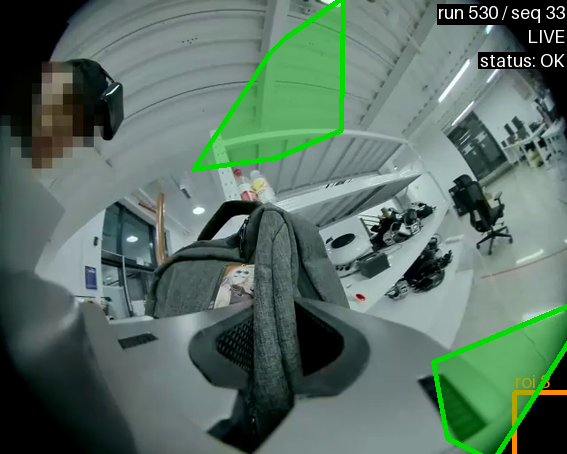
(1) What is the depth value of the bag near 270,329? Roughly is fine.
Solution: 3 inches
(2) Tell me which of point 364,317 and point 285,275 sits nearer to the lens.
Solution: Point 364,317
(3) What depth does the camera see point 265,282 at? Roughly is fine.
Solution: 4 inches
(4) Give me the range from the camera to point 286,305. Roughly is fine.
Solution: 3 inches
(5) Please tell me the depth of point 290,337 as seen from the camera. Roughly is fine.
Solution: 3 inches
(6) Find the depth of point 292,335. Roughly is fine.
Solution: 3 inches
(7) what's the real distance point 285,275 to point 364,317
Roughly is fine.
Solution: 2 inches
